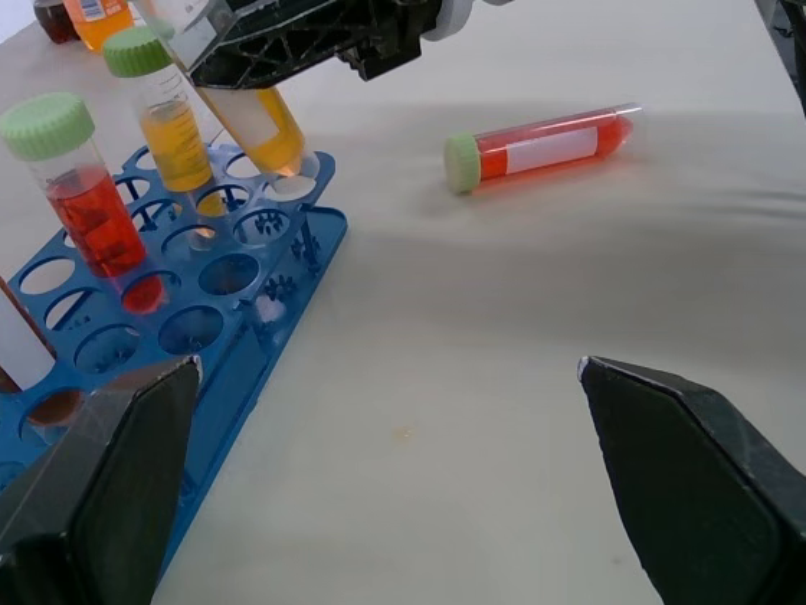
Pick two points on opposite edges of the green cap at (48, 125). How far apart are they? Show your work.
Physical span ≈ 3.3 cm
Endpoints: (6, 142), (87, 110)
Span in the image = √((87 − 6)² + (142 − 110)²) = 87 px
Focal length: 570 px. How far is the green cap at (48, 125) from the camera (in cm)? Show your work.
Depth = focal length × physical span / span in the image = 570 × 3.3 / 87 = 21.6 cm
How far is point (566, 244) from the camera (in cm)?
29.5
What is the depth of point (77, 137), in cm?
22.2
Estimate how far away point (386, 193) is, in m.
0.353
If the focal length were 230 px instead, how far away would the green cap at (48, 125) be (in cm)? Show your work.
Depth = focal length × physical span / span in the image = 230 × 3.3 / 87 = 8.7 cm
